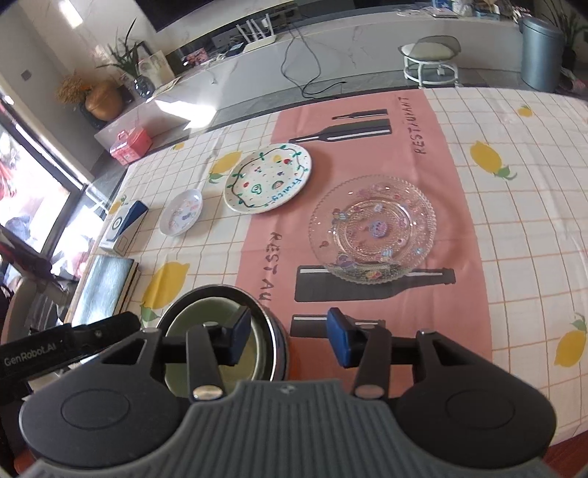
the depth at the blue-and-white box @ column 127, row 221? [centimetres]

47.4 centimeters

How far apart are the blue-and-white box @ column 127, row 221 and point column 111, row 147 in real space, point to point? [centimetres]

171.6 centimeters

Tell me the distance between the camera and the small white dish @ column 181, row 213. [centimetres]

45.6 centimeters

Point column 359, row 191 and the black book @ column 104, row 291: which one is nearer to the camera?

Point column 359, row 191

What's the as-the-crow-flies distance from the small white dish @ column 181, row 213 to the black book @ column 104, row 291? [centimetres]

20.1 centimeters

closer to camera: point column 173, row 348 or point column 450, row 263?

Point column 173, row 348

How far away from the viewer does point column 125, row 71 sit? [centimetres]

146.1 centimeters

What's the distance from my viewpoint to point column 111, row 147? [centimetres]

166.5 centimeters

